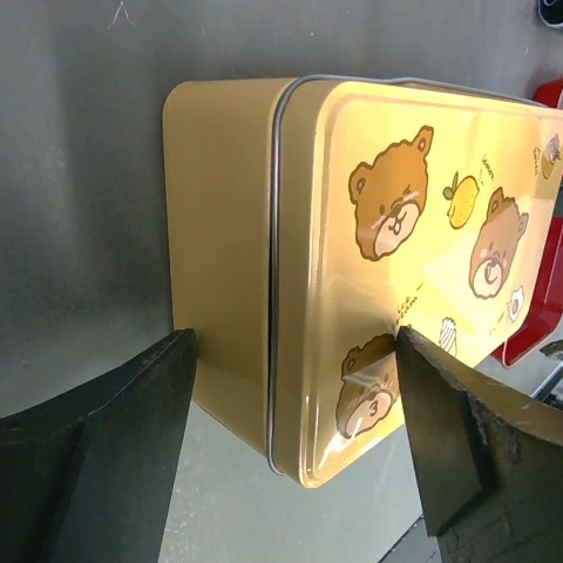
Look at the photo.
the lid L/R ... right
the lid depth estimate ... 5.1 inches
